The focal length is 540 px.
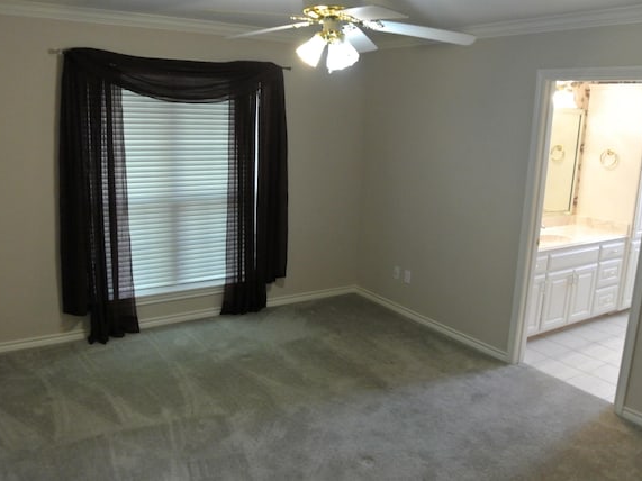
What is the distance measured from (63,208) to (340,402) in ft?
7.48

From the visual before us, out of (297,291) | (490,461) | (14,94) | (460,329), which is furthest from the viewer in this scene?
(297,291)

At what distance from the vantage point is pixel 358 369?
3.70 m

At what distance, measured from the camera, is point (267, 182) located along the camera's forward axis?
4.44 meters

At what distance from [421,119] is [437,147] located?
0.30m

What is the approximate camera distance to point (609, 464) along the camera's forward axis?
2708mm

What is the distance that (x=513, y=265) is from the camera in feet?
12.2

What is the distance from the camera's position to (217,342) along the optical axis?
408cm

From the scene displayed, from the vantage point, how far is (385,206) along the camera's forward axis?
4.85m

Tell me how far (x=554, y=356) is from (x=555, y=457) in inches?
56.2

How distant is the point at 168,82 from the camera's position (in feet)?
12.9

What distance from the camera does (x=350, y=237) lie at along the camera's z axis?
205 inches

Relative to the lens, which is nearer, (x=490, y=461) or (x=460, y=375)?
(x=490, y=461)

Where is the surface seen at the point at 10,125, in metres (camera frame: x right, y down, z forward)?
(-2.02, -0.75, 3.53)

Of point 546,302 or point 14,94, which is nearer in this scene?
point 14,94

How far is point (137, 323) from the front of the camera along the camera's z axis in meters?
4.18

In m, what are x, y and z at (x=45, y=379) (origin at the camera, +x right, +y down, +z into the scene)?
(-1.75, 0.88, 3.44)

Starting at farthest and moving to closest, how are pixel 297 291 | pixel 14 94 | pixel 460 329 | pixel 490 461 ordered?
1. pixel 297 291
2. pixel 460 329
3. pixel 14 94
4. pixel 490 461

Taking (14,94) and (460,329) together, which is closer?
(14,94)

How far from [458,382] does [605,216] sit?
250cm

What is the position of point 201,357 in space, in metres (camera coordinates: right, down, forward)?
(-0.84, 0.83, 3.81)

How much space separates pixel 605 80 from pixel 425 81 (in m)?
1.45

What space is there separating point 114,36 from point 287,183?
1698 mm
